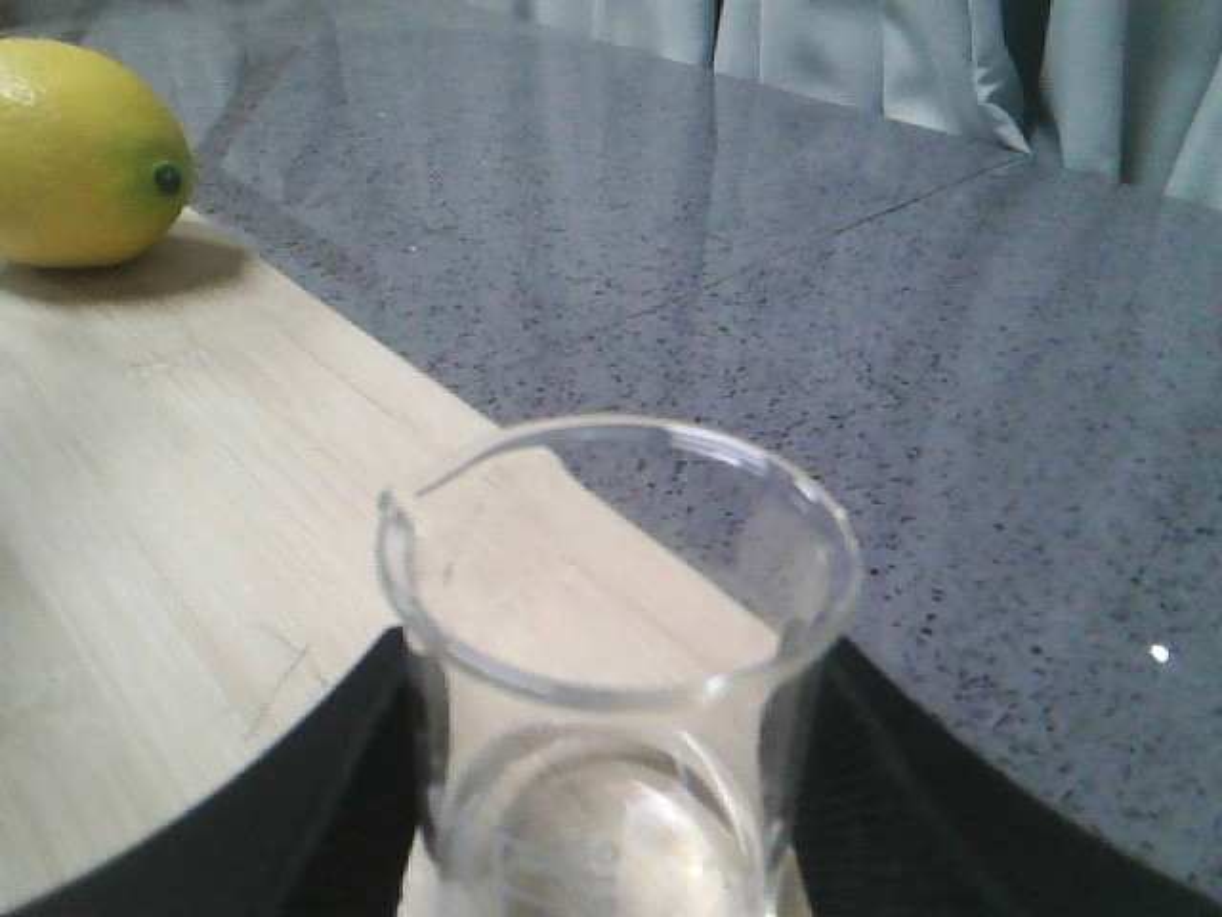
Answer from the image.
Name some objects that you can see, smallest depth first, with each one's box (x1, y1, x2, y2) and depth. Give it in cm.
- yellow lemon: [0, 38, 195, 267]; 24.7 cm
- light grey curtain: [1033, 0, 1222, 208]; 40.2 cm
- light grey curtain: [714, 0, 1027, 151]; 44.8 cm

